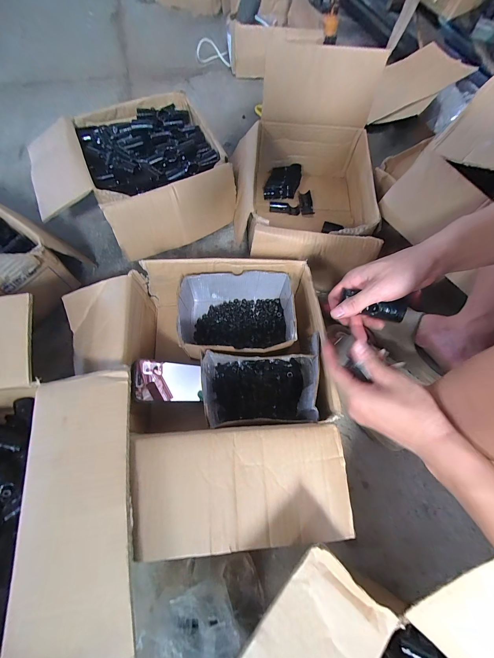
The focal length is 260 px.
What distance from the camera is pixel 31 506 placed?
29.7 cm

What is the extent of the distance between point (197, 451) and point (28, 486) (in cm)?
19.7

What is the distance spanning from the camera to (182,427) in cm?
46.4

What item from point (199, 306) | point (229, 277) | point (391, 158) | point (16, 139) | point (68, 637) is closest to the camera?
point (68, 637)

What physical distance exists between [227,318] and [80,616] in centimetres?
44.6

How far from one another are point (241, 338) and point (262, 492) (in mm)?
273

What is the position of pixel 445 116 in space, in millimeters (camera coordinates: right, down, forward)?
(559, -600, 731)

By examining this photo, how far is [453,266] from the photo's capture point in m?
0.311

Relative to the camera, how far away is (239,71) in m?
0.977

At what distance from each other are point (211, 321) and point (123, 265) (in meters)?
0.272

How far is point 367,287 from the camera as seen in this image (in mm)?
318

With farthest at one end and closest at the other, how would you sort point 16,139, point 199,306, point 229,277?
1. point 16,139
2. point 199,306
3. point 229,277

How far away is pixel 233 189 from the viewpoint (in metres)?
0.643

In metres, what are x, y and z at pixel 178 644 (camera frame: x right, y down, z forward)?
(-0.080, 0.368, 0.302)

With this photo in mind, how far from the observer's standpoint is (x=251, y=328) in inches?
21.38

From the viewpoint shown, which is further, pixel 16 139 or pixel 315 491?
pixel 16 139

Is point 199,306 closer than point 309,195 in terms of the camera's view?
Yes

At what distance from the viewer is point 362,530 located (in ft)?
1.439

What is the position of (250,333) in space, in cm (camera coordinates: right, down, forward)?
(0.7, 0.9, 53.4)

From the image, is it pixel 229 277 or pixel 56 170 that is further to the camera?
pixel 56 170

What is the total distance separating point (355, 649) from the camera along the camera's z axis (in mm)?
268

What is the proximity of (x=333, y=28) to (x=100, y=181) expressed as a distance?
1134 mm

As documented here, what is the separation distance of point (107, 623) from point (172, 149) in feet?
2.675
